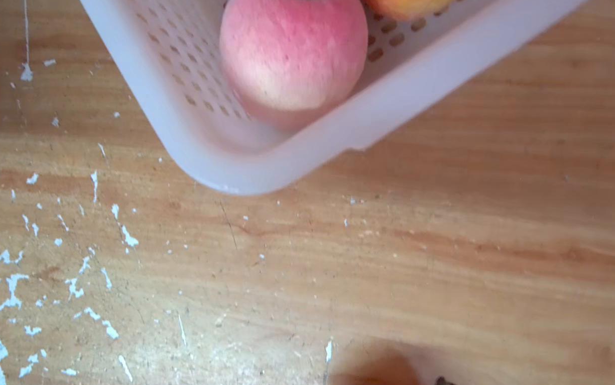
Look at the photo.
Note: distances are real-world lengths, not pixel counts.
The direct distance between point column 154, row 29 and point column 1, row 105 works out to 8.0 inches.
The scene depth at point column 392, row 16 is 7.7 inches.
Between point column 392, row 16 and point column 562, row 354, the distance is 8.5 inches.
